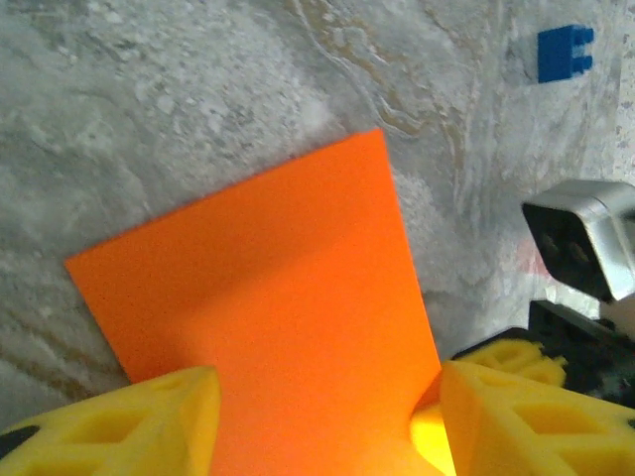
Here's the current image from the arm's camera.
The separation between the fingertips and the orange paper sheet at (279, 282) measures 4 centimeters.
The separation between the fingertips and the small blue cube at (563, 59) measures 26 centimeters.
